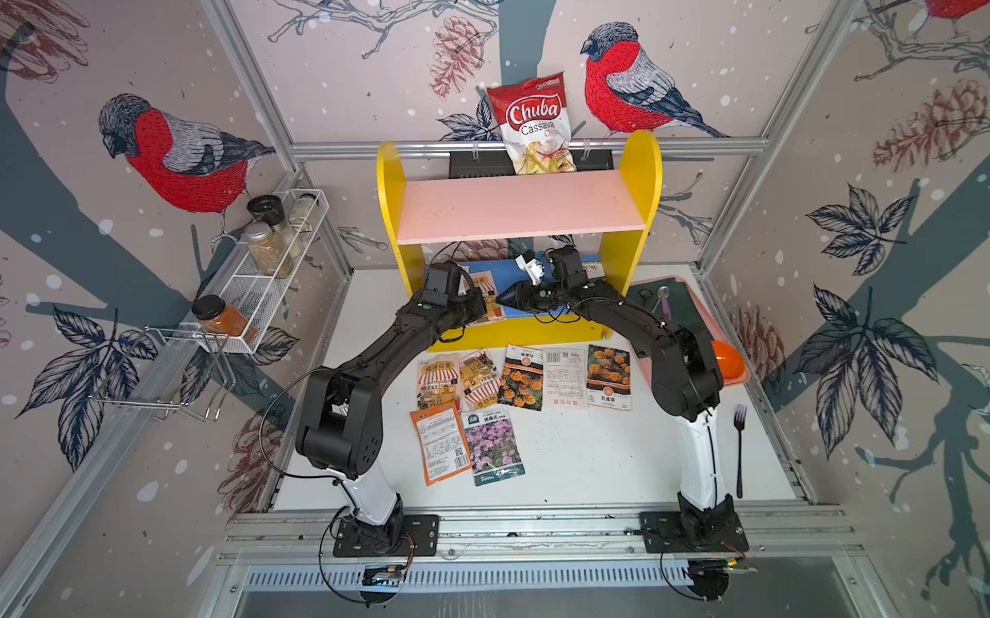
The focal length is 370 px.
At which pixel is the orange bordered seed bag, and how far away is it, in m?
(444, 451), 0.852 m
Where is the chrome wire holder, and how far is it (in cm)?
(185, 374), 67.4 cm
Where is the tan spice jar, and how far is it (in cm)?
(269, 253), 73.1 cm
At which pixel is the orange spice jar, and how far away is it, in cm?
(211, 312), 59.5 cm
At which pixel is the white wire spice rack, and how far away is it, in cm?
(234, 316), 64.2 cm
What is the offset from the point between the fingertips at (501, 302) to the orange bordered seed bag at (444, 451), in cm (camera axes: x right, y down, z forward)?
-12.9, 33.9, -7.6
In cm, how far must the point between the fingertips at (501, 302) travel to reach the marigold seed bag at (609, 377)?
34.2
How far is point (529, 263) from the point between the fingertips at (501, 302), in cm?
12.0
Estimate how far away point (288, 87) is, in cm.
85.2
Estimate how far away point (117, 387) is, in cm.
55.7
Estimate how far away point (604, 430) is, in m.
0.893
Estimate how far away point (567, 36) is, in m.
0.806
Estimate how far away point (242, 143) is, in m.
0.817
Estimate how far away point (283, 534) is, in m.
0.763
